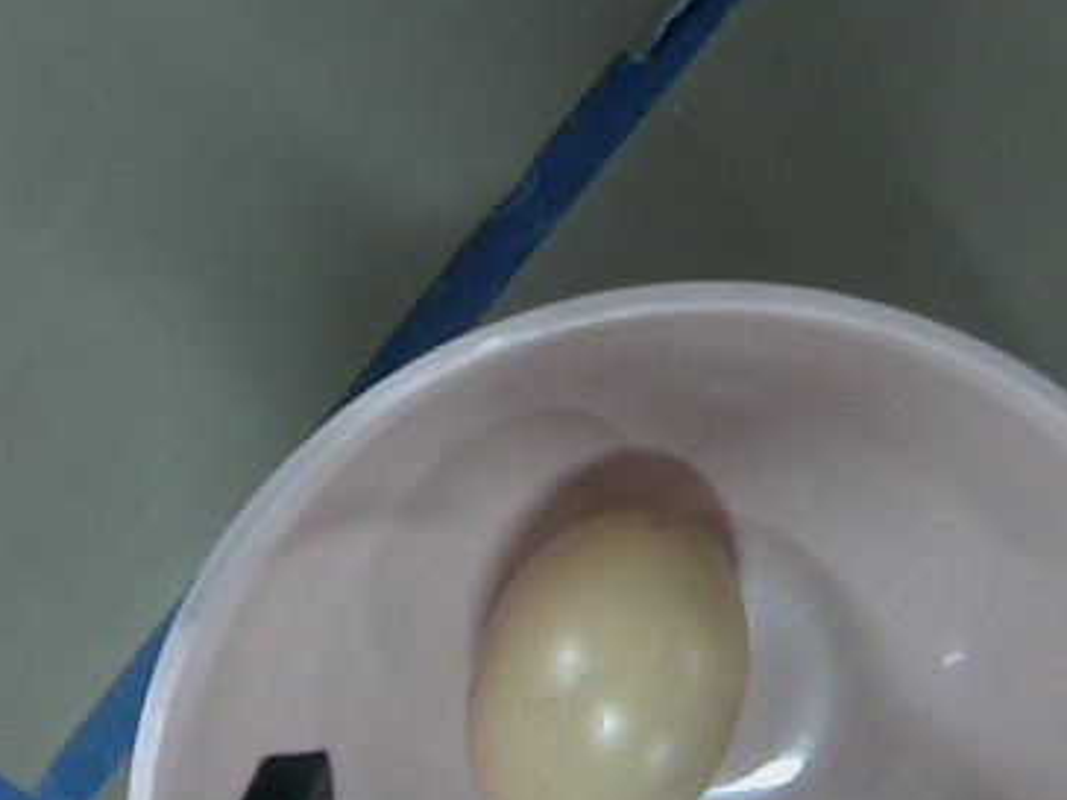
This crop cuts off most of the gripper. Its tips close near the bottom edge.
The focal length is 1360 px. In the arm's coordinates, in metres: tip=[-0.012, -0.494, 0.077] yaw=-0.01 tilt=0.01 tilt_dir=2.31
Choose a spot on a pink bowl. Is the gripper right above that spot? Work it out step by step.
Pink bowl: pixel (986, 593)
Spot straight below the gripper: (697, 657)
Gap right in the picture ~ 0.048 m
Gap up in the picture ~ 0.004 m
Picture right, in the arm's axes = (cos(yaw), sin(yaw)) = (cos(-0.01), sin(-0.01)) = (1.000, -0.010)
Picture up, in the arm's axes = (-sin(yaw), cos(yaw)) = (0.010, 1.000)
Move = gap right * picture right + gap up * picture up = 0.048 * (1.000, -0.010) + 0.004 * (0.010, 1.000) = (0.048, 0.004) m
Target = tip + move = (-0.012, -0.494) + (0.048, 0.004) = (0.036, -0.490) m
Distance to move = sqrt(0.048**2 + 0.004**2) = 0.048 m
Lined up (within 0.02 m)? 0.048 >= 0.02, so no
